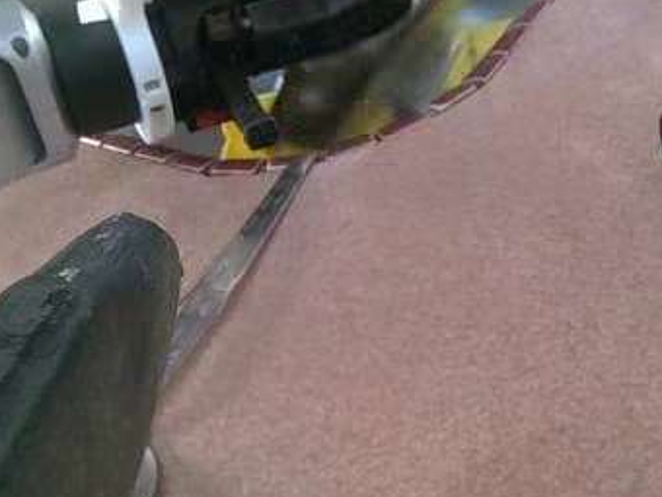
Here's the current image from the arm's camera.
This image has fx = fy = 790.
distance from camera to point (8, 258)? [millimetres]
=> Close to 277 mm.
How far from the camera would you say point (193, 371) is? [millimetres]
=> 213 mm.
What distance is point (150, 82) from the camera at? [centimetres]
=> Somewhere near 26 cm.
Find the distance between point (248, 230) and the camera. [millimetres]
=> I'd say 247 mm.
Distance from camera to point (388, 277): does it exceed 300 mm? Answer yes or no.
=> no
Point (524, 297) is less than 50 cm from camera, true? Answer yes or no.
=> yes
